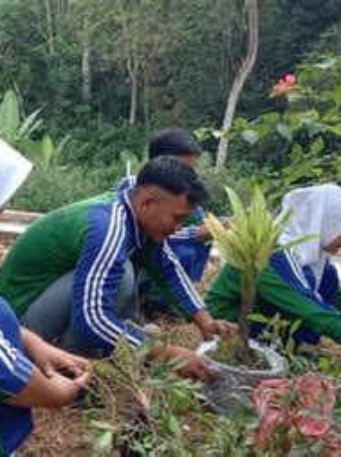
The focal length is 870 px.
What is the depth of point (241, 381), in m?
2.426
